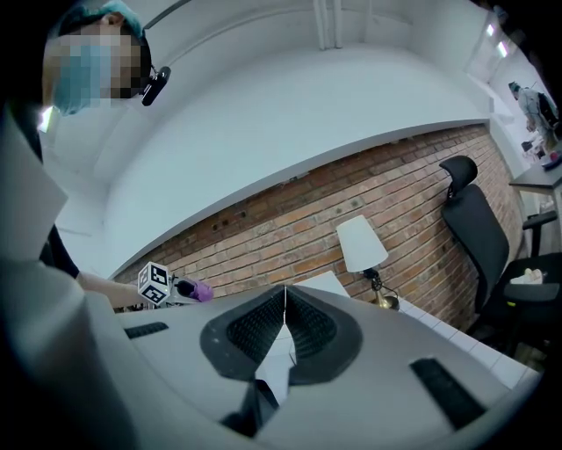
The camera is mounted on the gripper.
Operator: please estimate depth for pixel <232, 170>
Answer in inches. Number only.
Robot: 23.2
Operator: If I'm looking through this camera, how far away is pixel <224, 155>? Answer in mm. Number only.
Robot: 626
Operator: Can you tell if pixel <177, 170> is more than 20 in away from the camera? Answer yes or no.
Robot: Yes
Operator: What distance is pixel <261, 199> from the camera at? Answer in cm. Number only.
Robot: 68.3
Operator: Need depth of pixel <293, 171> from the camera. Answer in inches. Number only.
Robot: 22.8
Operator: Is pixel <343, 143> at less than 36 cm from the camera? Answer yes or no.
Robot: No
